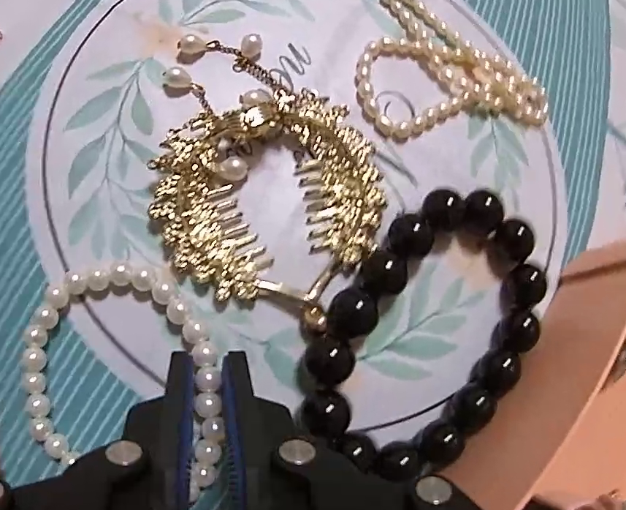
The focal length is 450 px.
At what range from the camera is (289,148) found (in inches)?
5.65

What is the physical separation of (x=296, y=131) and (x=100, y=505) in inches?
4.64

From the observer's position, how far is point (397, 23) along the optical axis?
16.4 cm

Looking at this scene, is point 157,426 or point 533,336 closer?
point 157,426

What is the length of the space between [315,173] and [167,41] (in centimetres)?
7.3

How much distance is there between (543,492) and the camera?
13.7cm

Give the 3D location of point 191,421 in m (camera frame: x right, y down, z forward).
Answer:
(-0.026, 0.037, 0.091)

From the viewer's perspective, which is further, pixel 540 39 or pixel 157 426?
pixel 540 39

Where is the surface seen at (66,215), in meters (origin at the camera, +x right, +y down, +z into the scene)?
(-0.078, -0.013, 0.126)

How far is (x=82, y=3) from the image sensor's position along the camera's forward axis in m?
0.141

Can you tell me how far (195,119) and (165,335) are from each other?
0.067 m

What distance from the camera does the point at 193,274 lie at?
12.9cm

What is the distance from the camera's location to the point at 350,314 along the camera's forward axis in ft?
0.415

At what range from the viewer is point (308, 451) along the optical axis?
0.082 metres

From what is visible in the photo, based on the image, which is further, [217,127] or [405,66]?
[405,66]

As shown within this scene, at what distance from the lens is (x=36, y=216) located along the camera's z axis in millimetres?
124

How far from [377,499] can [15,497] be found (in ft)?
0.216
